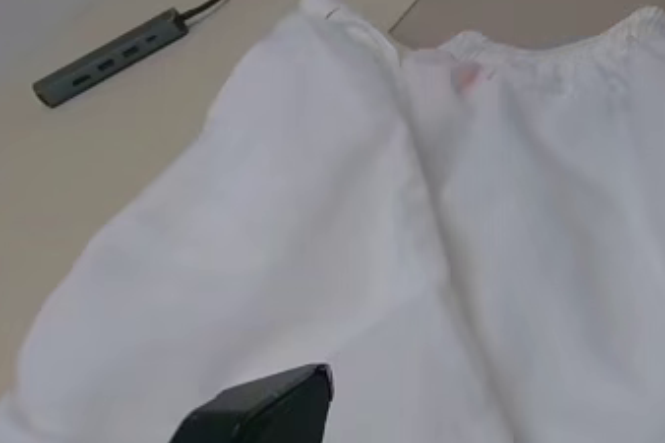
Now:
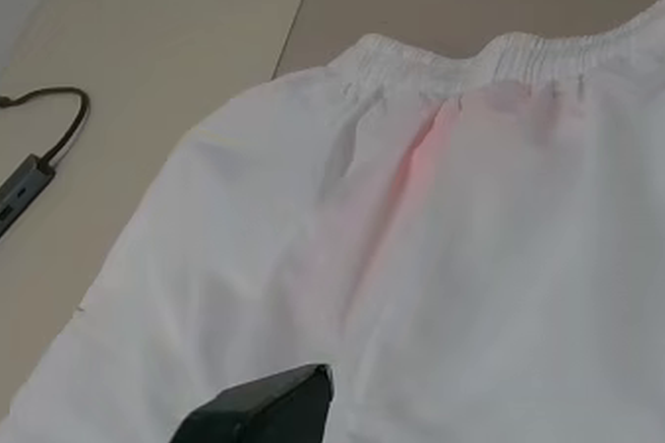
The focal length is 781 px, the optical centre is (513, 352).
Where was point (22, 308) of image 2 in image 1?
[116, 136]
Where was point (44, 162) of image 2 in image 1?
[181, 18]
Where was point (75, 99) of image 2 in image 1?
out of view
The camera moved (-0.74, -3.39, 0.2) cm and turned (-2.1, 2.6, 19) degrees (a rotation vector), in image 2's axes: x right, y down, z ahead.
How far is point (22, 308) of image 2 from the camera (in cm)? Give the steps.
Same point in image 1: (116, 136)
Lens distortion: too large to triangulate
Depth by eye ≈ 45.7 cm
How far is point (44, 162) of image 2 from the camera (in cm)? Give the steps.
Same point in image 1: (181, 18)
Lens distortion: too large to triangulate
Depth by eye ≈ 52.6 cm
